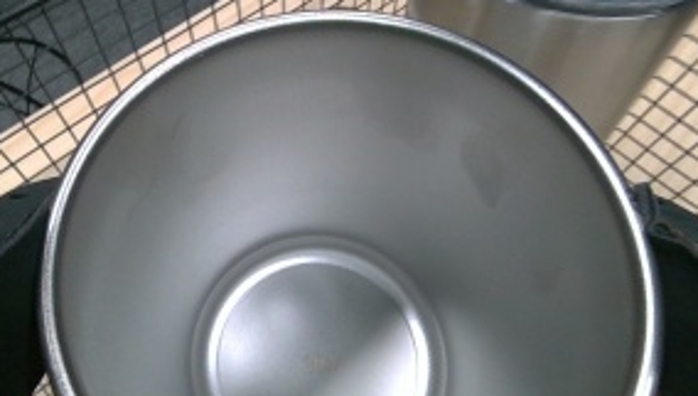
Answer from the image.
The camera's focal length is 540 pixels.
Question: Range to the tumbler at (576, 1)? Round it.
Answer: I'd estimate 6 inches.

